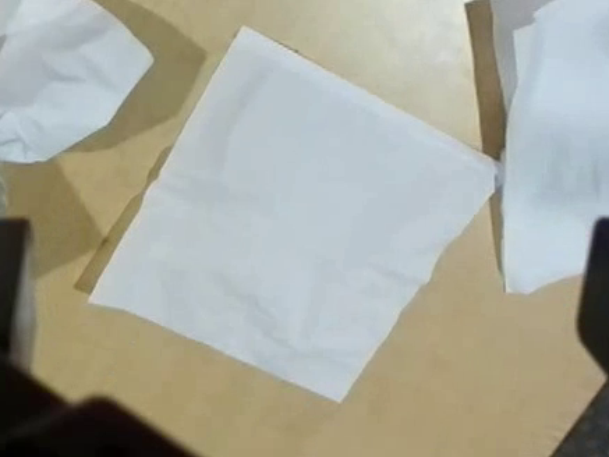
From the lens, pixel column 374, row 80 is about 63.8 cm away.
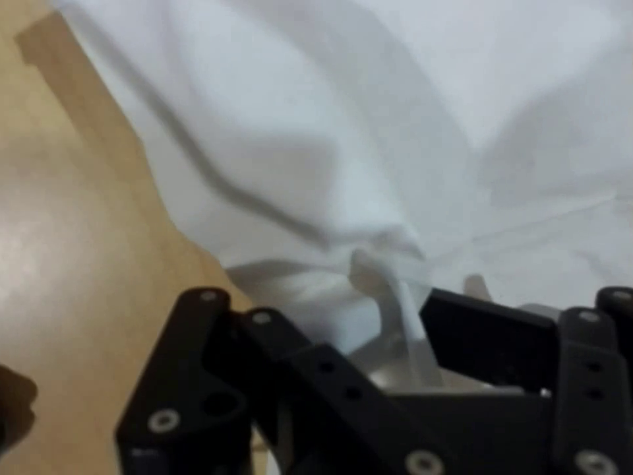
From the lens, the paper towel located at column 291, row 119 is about 15.1 cm away.
